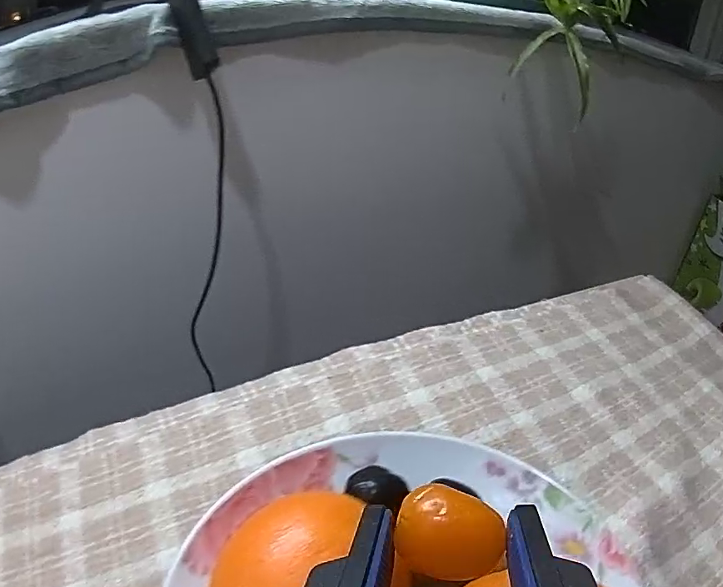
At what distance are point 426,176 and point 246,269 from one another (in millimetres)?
171

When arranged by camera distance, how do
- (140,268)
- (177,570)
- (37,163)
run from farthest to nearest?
1. (140,268)
2. (37,163)
3. (177,570)

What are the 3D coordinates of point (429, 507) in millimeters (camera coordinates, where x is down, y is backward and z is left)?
(50, -112, -15)

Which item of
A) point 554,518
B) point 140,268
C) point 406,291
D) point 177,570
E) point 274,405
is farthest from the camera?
point 406,291

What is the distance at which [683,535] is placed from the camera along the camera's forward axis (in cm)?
19.3

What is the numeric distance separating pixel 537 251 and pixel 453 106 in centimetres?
22.5

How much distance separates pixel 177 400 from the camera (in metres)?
0.444

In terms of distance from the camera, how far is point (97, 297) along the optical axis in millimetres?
361

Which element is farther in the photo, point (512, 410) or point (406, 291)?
point (406, 291)

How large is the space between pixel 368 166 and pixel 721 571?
0.374 metres

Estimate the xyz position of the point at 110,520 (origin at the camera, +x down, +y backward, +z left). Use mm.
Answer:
(98, -203, 123)

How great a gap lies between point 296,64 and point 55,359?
11.36 inches

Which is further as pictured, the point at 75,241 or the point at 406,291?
the point at 406,291

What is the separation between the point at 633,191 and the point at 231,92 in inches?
19.32

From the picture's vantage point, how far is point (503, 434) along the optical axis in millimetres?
253

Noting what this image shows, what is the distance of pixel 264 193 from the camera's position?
15.21 inches

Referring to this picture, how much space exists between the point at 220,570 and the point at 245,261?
303mm

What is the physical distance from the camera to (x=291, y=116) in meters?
0.360

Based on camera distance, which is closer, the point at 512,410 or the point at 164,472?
the point at 164,472

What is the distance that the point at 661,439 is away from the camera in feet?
0.812

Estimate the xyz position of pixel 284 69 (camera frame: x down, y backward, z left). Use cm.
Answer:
(-15.9, -33.7, 5.9)

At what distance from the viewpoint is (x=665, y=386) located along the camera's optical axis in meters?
0.284

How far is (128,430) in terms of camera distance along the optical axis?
25.1cm
